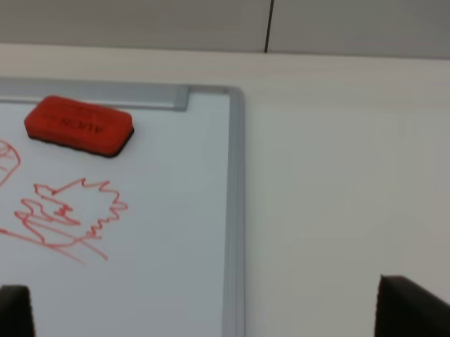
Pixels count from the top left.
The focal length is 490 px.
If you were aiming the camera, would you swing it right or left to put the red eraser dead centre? Left.
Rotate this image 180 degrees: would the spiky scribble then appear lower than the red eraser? No.
